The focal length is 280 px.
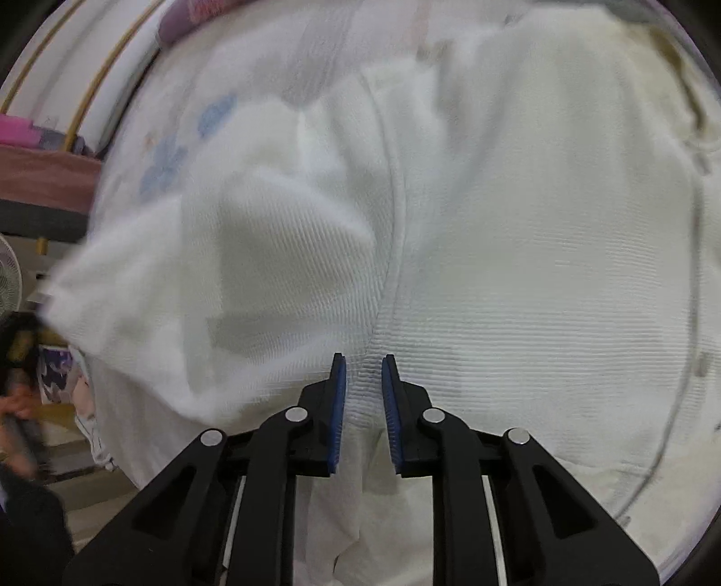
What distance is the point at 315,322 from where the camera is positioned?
0.370 feet

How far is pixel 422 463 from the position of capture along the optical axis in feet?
0.188

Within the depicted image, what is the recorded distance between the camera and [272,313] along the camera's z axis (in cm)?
11.5

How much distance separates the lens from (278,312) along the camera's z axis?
115mm
